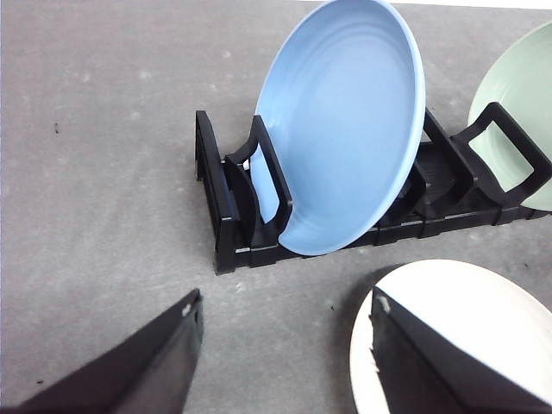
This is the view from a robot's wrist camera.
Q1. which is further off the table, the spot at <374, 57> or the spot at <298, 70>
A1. spot at <374, 57>

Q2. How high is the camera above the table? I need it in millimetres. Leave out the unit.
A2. 310

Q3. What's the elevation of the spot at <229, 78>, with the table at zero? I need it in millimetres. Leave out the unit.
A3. 0

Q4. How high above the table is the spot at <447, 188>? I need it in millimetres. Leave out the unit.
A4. 41

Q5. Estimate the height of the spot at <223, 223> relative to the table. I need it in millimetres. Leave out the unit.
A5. 75

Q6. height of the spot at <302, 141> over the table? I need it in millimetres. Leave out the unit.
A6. 64

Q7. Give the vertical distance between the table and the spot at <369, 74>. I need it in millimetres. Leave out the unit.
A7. 148

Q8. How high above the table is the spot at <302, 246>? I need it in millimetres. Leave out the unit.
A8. 43

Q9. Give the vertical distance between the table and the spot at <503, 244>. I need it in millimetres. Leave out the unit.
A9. 0

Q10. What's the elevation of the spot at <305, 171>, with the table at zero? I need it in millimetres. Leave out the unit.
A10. 52

